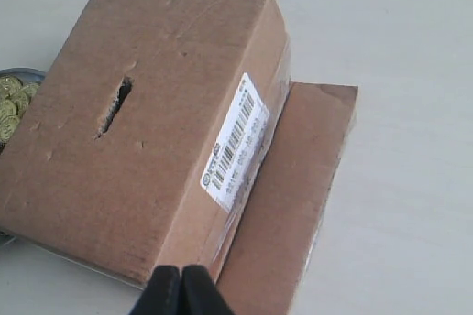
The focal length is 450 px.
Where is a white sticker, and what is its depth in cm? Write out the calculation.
Position in the image: (235, 146)
Endpoints: (215, 200), (259, 92)
Apparent span = √((259 - 215)² + (200 - 92)²) = 117 px
Actual span ≈ 7.6 cm
Depth = focal length · actual span / apparent span = 450 · 7.6 / 117 = 29.2 cm
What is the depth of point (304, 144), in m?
0.340
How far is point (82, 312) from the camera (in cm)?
34.5
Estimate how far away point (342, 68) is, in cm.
36.6
